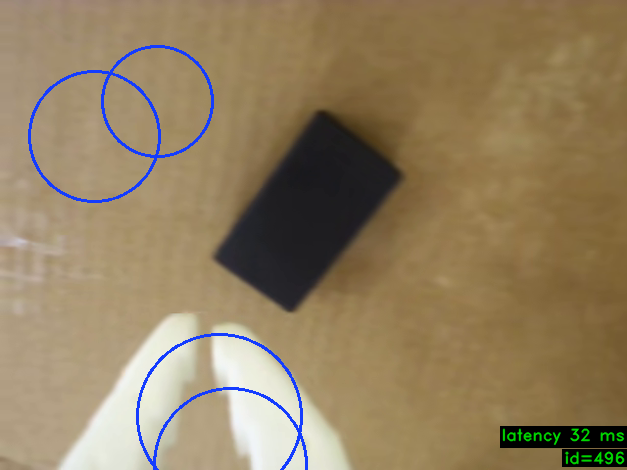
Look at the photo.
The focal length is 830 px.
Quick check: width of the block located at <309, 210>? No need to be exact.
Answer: 2 centimeters
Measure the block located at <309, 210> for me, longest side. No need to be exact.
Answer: 4 centimeters
